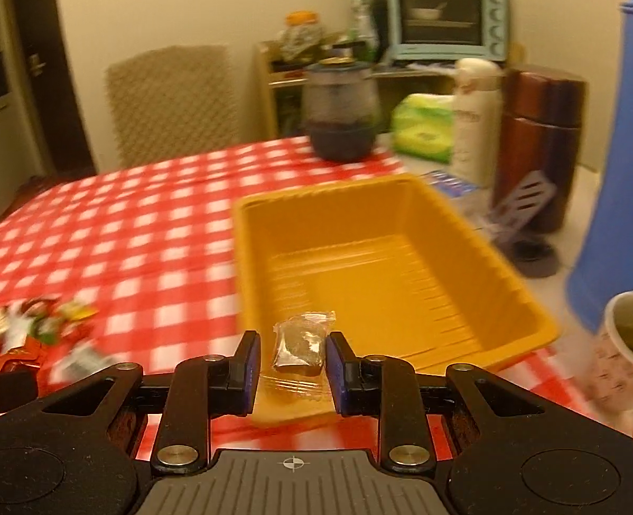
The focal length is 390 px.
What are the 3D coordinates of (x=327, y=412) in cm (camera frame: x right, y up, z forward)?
(0.7, -8.6, 20.8)

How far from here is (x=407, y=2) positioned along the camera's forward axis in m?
1.059

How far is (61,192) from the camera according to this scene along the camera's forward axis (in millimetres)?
665

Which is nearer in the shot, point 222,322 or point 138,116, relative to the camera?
point 222,322

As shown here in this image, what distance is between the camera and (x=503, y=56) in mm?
1173

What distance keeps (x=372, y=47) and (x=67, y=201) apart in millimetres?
1081

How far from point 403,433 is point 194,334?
31.3 cm

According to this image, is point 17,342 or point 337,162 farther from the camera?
point 337,162

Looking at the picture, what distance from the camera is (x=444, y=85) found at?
1.169 m

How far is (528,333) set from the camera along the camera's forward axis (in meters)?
0.258

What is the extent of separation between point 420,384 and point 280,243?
0.349 m

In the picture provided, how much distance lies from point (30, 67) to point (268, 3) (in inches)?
96.50

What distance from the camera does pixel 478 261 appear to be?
0.321 meters

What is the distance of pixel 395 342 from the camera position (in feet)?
1.081

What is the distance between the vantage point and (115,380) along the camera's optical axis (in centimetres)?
8.1

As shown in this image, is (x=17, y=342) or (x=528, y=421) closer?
(x=528, y=421)

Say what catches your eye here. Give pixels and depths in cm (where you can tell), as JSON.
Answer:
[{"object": "white bottle", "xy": [476, 119], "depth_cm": 48.9}, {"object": "dark jar", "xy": [338, 112], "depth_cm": 59.5}, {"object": "brown container", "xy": [540, 134], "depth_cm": 38.8}, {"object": "orange basket", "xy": [373, 261], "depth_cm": 42.1}, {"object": "clear-wrapped brown candy", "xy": [298, 346]}]

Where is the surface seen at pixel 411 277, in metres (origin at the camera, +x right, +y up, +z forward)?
(0.097, -0.021, 0.395)
